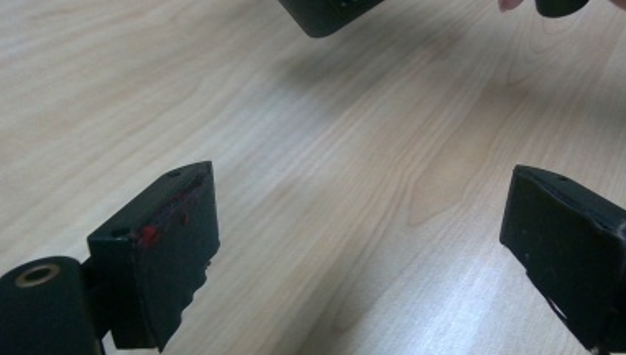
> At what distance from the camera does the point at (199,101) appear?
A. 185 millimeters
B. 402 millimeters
A
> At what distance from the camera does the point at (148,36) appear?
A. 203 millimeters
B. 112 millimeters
A
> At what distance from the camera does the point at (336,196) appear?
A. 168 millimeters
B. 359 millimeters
A
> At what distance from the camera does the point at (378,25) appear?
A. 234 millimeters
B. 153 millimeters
A
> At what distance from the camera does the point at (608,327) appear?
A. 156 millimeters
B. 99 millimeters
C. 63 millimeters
C
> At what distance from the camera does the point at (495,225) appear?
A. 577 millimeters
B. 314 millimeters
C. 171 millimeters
C
